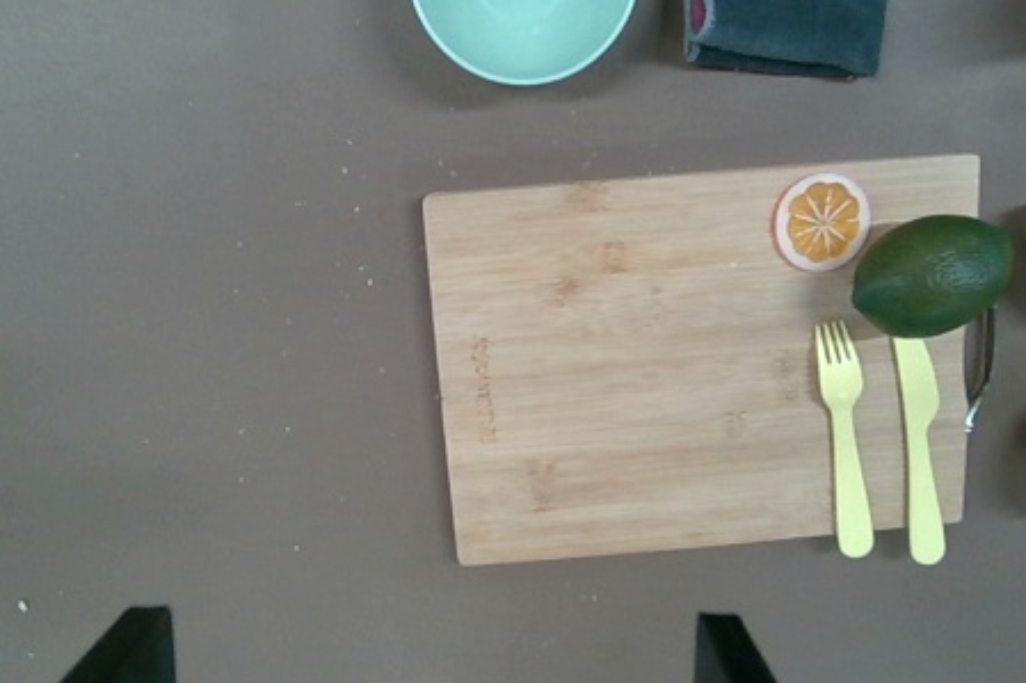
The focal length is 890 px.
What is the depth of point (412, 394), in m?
0.56
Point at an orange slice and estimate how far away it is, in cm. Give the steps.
Location: (823, 215)
Endpoints: (822, 174), (822, 270)
Size in the image = 270 - 174 = 96 px
True size ~ 5.7 cm
Distance from the camera = focal length * true size / size in the image = 890 * 5.7 / 96 = 52.8 cm
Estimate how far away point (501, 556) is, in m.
0.57
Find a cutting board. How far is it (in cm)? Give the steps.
Location: (629, 398)
Endpoints: (700, 175), (729, 541)
Size in the image = sqrt((729 - 700)**2 + (541 - 175)**2) = 367 px
True size ~ 23.8 cm
Distance from the camera = focal length * true size / size in the image = 890 * 23.8 / 367 = 57.7 cm
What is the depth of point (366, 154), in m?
0.53
